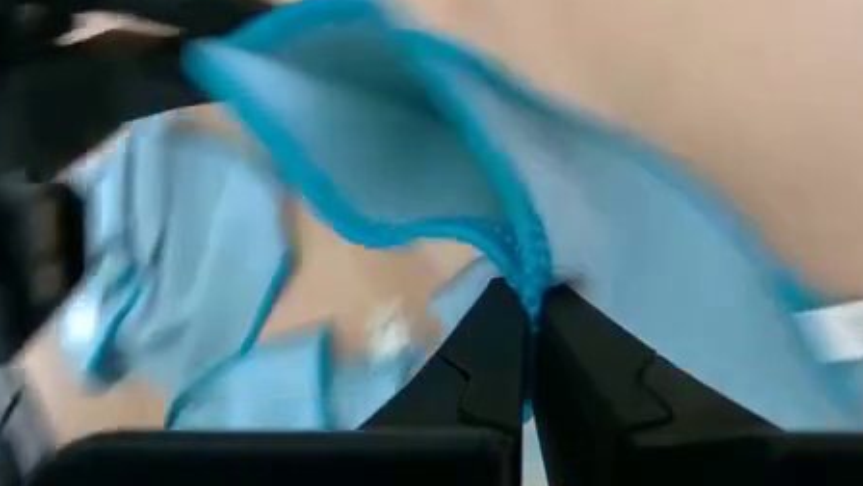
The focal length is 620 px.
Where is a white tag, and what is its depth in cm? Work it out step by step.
Pixel: (862, 328)
Endpoints: (852, 301), (860, 356)
Apparent size = sqrt((860 - 852)^2 + (356 - 301)^2) = 56 px
Actual size: about 2.6 cm
Distance = focal length * actual size / apparent size = 620 * 2.6 / 56 = 28.8 cm
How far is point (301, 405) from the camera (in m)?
0.409
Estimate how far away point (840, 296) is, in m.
0.292
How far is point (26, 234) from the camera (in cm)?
17.1
